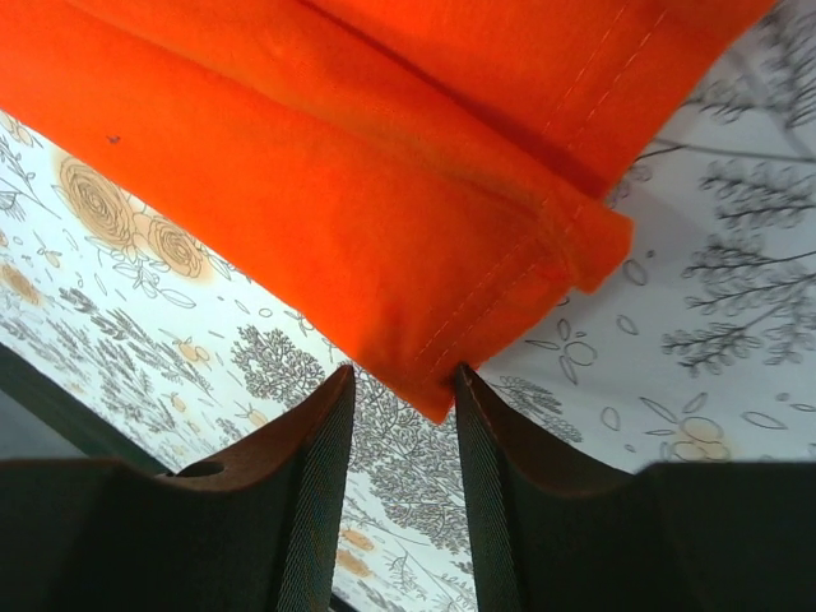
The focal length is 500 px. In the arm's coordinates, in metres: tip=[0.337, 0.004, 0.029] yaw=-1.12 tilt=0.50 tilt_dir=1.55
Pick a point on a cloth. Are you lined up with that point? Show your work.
Cloth: pixel (403, 166)
Going straight down, the gripper lands at: (408, 369)
Offset right in the image ≈ -0.004 m
Offset up in the image ≈ 0.060 m
Image right, in the arm's axes = (cos(yaw), sin(yaw)) = (cos(-1.12), sin(-1.12)) = (0.436, -0.900)
Image up, in the arm's axes = (-sin(yaw), cos(yaw)) = (0.900, 0.436)
Move = offset right * image right + offset up * image up = -0.004 * (0.436, -0.900) + 0.060 * (0.900, 0.436) = (0.052, 0.030) m
Target = tip + move = (0.337, 0.004) + (0.052, 0.030) = (0.389, 0.034) m
Length of the move = sqrt(0.052^2 + 0.030^2) = 0.060 m
Lined up (within 0.02 m)? 0.060 >= 0.02, so no
